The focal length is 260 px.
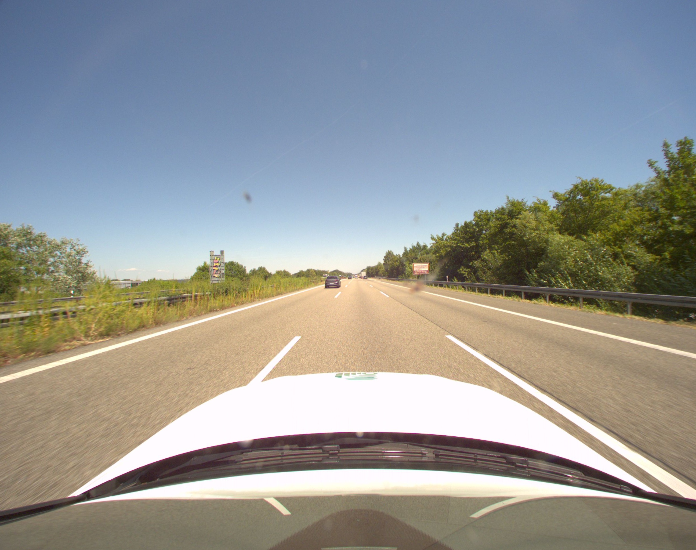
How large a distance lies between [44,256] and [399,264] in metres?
66.2

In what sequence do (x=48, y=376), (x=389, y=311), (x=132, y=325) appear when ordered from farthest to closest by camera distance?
(x=389, y=311) → (x=132, y=325) → (x=48, y=376)

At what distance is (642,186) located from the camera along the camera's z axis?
18799 mm

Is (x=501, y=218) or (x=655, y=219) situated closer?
(x=655, y=219)

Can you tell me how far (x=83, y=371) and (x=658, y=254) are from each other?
24.1m

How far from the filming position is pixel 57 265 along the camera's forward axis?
3232 cm

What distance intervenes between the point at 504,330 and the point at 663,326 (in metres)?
4.50

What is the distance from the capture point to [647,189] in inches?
716

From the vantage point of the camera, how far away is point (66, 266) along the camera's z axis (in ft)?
102

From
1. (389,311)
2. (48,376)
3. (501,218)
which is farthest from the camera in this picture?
(501,218)

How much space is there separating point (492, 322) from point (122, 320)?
445 inches

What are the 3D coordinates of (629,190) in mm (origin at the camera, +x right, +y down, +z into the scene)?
(20078, -5974, 18925)

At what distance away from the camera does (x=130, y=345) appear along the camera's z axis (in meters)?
5.89

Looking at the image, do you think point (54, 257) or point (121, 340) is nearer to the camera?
point (121, 340)

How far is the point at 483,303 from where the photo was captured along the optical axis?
13467mm

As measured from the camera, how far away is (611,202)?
1651 centimetres

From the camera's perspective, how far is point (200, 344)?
19.5 feet

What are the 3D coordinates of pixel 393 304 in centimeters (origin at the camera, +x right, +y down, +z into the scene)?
(204, 156, 1310)

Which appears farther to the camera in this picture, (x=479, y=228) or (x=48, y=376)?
(x=479, y=228)

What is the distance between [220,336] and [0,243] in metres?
39.9

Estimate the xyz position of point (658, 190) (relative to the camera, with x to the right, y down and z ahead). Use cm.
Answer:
(1801, -481, 1536)

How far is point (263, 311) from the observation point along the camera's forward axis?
11493 mm

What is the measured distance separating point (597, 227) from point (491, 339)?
737 inches
